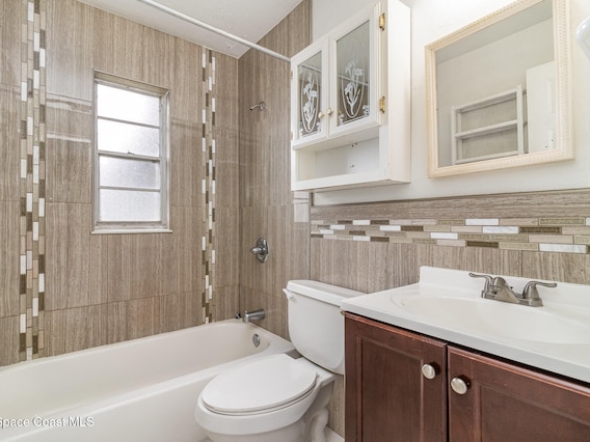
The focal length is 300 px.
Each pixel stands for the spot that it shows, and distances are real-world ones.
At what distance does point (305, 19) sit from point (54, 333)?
237 centimetres

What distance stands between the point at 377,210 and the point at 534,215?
57 cm

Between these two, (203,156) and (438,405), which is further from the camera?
(203,156)

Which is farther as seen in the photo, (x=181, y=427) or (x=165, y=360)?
(x=165, y=360)

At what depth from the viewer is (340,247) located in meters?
1.59

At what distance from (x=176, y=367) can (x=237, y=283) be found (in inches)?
28.7

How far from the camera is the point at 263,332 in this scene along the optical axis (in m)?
2.09

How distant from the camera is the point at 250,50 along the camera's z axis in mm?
2321

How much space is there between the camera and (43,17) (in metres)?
1.69

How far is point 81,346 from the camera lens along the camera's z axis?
1.80 m

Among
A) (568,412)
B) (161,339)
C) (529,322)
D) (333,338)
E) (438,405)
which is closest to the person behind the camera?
(568,412)

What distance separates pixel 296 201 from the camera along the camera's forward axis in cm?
189

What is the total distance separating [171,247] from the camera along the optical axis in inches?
83.9

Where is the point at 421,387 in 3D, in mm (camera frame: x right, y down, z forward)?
(312, 413, 765)

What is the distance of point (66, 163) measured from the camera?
5.77ft

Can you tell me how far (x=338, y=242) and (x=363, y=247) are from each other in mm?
170

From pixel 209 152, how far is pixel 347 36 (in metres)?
1.35

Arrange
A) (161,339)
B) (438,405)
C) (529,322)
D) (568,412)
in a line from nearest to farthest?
(568,412)
(438,405)
(529,322)
(161,339)

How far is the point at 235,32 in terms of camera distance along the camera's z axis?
2177 mm

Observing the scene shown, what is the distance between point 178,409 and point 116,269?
988mm

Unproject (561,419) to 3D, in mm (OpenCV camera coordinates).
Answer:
(478, 358, 564)

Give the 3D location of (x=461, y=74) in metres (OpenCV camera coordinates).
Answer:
(0.61, -0.54, 1.13)

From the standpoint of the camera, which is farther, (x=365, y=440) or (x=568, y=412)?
(x=365, y=440)
